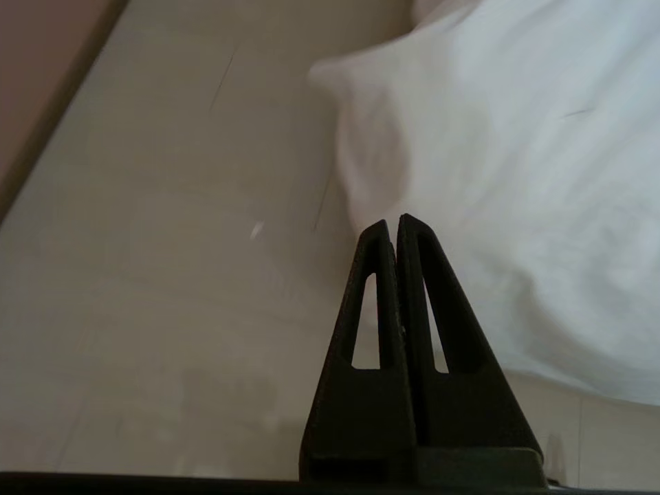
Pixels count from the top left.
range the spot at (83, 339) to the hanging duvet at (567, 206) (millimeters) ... 819
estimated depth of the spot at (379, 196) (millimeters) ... 479
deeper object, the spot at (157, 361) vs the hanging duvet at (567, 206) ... spot at (157, 361)
